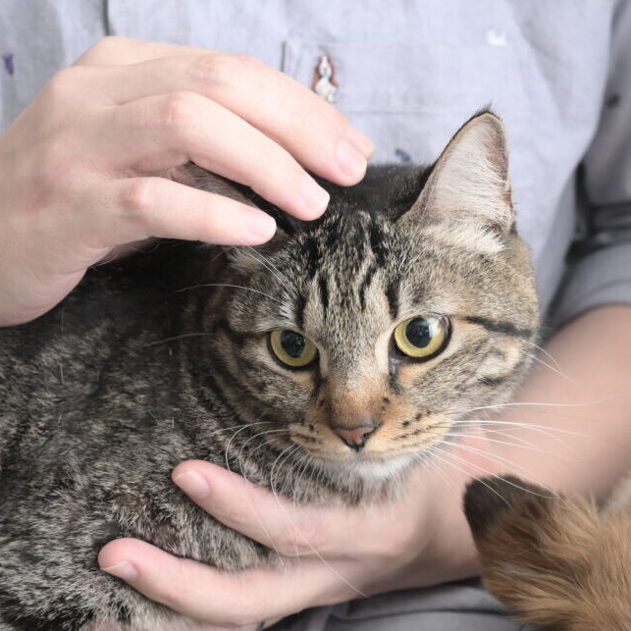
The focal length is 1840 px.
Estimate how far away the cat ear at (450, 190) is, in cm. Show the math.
Edge pixels: (485, 109), (485, 252)
Physical size ≈ 4.8 cm
Size in the image = 252 − 109 = 143 px
Depth = focal length × physical size / size in the image = 1840 × 4.8 / 143 = 61.8 cm
